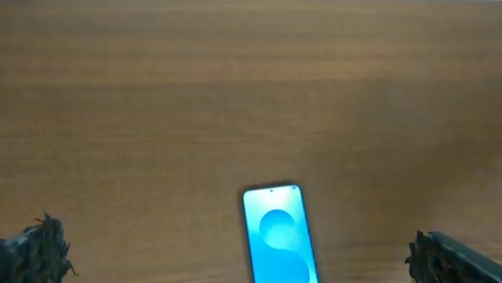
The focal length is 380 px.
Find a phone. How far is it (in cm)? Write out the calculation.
Pixel: (277, 228)
Opposite edges: (251, 261), (312, 251)
Apparent size = √((312 - 251)² + (261 - 251)²) = 62 px
Physical size ≈ 7.4 cm
Depth = focal length × physical size / apparent size = 380 × 7.4 / 62 = 45.4 cm
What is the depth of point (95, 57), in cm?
52.1
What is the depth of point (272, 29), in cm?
57.1
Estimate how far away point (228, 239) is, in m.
0.45
